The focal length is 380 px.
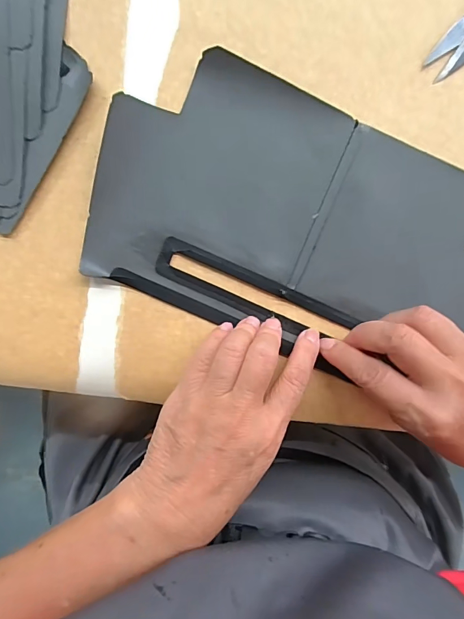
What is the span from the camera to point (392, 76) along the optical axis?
27.0 cm

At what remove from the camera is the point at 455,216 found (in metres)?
0.27

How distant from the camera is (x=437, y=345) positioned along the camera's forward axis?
225 mm

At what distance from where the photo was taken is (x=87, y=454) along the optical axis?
1.232ft

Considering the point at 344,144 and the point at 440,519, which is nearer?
the point at 344,144

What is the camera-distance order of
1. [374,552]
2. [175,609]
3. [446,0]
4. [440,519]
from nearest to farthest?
[175,609], [374,552], [446,0], [440,519]

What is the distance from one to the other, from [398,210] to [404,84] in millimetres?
82

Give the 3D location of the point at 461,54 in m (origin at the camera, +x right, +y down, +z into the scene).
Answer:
(0.150, -0.164, 0.265)

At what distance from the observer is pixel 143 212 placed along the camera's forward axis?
10.82 inches

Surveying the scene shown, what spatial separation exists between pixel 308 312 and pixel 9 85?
247 mm

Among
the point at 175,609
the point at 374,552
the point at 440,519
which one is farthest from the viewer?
the point at 440,519

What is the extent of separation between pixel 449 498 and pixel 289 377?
0.28m

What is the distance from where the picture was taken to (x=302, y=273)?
27.7 cm

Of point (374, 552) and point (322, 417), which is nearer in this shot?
point (374, 552)

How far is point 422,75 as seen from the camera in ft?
0.89

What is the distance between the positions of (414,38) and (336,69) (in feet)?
0.17

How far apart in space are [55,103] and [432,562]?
0.43 m

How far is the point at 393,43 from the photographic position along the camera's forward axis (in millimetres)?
268

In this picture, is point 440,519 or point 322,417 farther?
point 440,519

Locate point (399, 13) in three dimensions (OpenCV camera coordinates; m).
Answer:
(0.109, -0.190, 0.267)

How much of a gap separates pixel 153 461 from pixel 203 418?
0.132ft

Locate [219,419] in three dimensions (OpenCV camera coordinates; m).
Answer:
(-0.008, 0.066, 0.222)

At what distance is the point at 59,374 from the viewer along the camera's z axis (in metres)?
0.28
